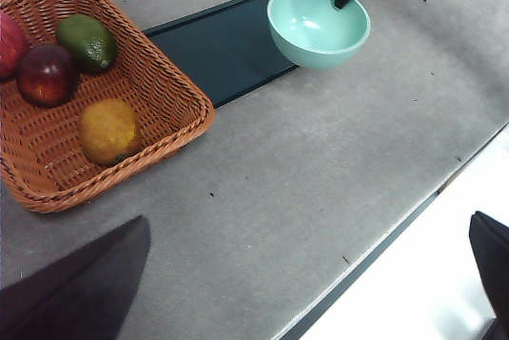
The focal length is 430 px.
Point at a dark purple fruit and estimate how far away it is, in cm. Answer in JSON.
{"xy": [47, 75], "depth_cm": 45.0}
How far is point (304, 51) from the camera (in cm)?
52.0
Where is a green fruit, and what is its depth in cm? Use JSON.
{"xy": [87, 43], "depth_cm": 49.0}
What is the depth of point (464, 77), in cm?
68.2
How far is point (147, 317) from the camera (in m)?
0.379
